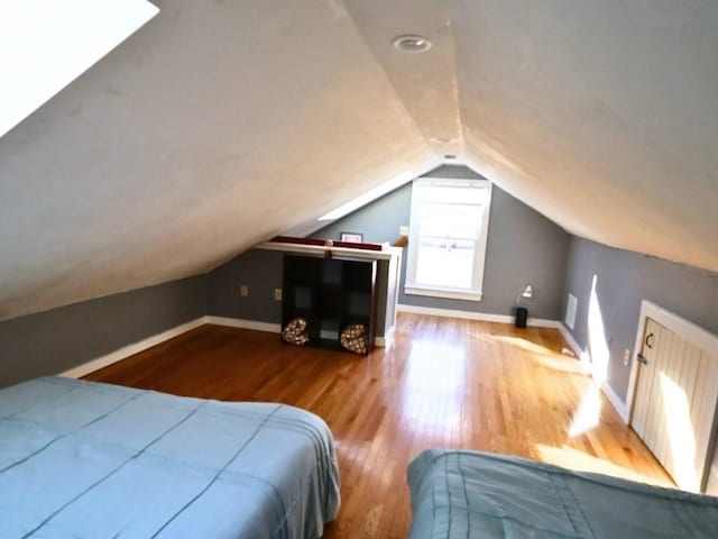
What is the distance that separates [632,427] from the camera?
3.06 meters

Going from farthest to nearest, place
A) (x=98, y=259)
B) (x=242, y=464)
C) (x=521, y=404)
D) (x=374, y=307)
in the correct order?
1. (x=374, y=307)
2. (x=521, y=404)
3. (x=98, y=259)
4. (x=242, y=464)

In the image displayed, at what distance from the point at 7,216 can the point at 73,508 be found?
1096 mm

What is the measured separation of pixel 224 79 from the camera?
4.67ft

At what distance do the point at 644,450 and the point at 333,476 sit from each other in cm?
217

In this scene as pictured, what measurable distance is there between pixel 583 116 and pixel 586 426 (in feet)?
8.36

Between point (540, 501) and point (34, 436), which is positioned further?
point (34, 436)

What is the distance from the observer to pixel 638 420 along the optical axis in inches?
118

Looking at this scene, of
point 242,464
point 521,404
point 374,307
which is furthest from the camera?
point 374,307

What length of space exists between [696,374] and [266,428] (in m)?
2.33

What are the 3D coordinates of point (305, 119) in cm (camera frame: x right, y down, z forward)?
(-26, -74, 208)

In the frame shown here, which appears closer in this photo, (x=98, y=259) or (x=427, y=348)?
(x=98, y=259)

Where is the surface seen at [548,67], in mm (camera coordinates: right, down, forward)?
(512, -545, 1145)

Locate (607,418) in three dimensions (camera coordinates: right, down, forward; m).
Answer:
(1.88, 1.13, 3.20)

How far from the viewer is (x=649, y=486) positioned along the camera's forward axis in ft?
4.69

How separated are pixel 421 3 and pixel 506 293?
4911 mm

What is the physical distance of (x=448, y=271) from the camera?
5922mm

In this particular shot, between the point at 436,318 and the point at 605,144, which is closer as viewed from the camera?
the point at 605,144

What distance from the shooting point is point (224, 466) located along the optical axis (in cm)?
150

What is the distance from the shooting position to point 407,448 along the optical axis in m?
2.62

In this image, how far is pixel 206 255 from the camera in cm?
391

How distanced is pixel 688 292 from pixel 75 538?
3117mm

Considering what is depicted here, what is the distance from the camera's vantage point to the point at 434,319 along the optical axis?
5680 millimetres
